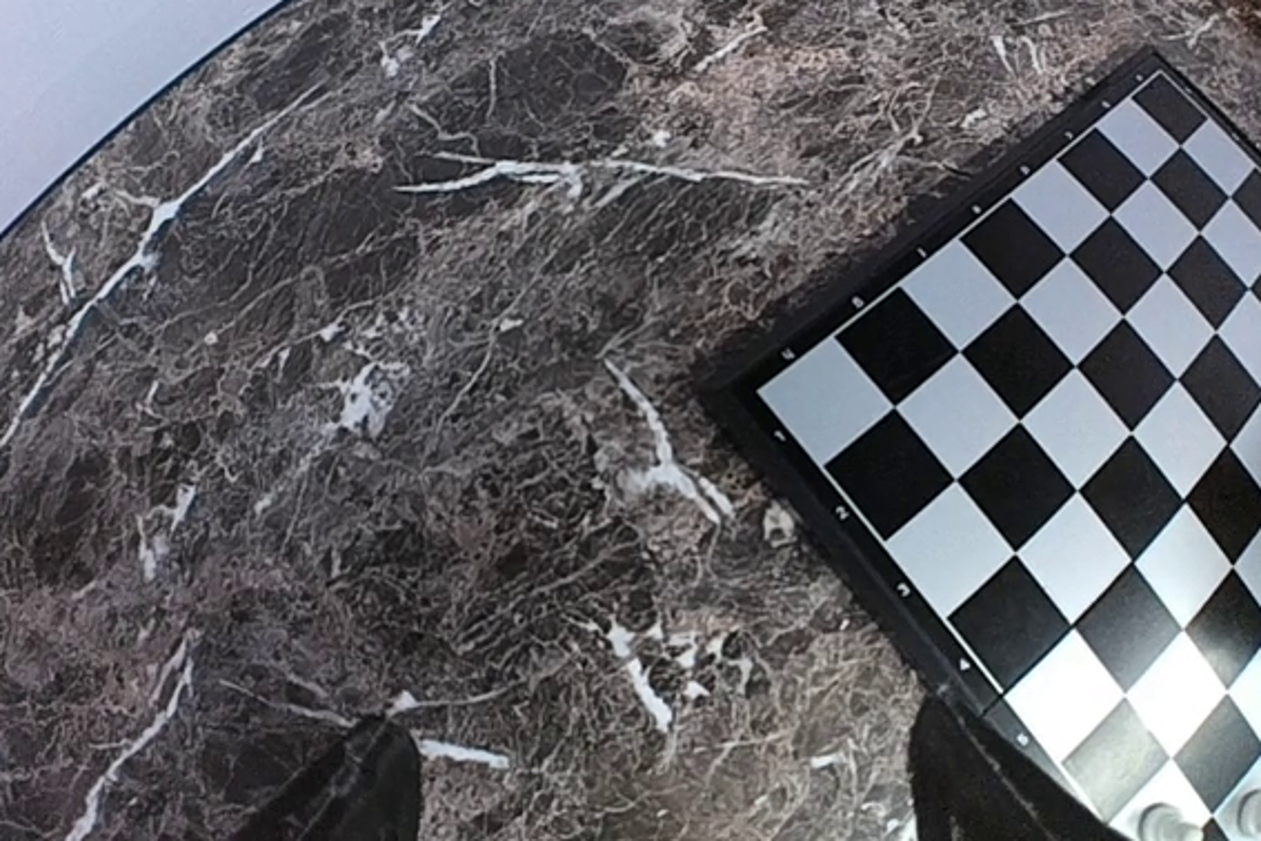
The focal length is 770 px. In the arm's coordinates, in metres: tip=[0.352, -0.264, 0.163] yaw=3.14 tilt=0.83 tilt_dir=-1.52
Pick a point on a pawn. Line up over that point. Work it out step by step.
Pawn: pixel (1168, 835)
Going straight down, the gripper lands at: (692, 700)
Gap right in the picture ~ 0.156 m
Gap up in the picture ~ -0.066 m
Picture right, in the arm's axes = (cos(yaw), sin(yaw)) = (cos(3.14), sin(3.14)) = (-1.000, 0.002)
Picture up, in the arm's axes = (-sin(yaw), cos(yaw)) = (-0.002, -1.000)
Move = gap right * picture right + gap up * picture up = 0.156 * (-1.000, 0.002) + (-0.066) * (-0.002, -1.000) = (-0.156, 0.066) m
Target = tip + move = (0.352, -0.264) + (-0.156, 0.066) = (0.196, -0.198) m
Length of the move = sqrt((-0.156)**2 + 0.066**2) = 0.169 m
Lined up before moving (within 0.02 m)? 0.169 >= 0.02, so no
